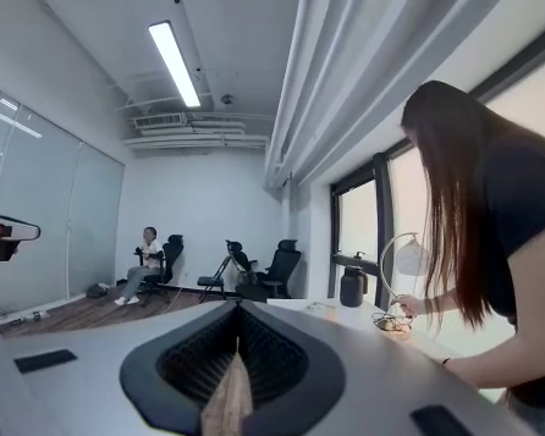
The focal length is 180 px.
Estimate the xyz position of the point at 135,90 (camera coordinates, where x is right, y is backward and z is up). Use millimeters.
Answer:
(-2128, -2094, 2069)

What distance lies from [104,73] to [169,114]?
142.4 cm

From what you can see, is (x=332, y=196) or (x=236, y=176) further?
(x=236, y=176)

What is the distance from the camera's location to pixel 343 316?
0.847 m

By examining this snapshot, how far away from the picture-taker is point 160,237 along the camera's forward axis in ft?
9.647

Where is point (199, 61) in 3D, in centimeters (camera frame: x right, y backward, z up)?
(-89.5, -188.8, 210.4)

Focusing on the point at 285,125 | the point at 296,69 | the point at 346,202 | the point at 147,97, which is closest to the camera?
the point at 296,69

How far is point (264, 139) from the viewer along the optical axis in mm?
2888

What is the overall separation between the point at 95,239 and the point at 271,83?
3.643 metres

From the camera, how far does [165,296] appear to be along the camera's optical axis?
256.3 cm

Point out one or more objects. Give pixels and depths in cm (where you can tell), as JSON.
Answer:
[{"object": "strip light", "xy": [175, 62], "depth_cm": 132.7}, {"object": "long frosted glass partition", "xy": [59, 232]}]

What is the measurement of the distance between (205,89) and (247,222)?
2.255 metres

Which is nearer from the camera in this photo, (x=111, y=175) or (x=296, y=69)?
(x=296, y=69)

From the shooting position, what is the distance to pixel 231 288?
2977 mm

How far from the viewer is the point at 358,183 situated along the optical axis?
1.684 m

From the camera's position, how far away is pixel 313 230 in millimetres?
2209

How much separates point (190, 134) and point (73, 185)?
6.468 feet

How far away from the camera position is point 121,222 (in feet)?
9.248
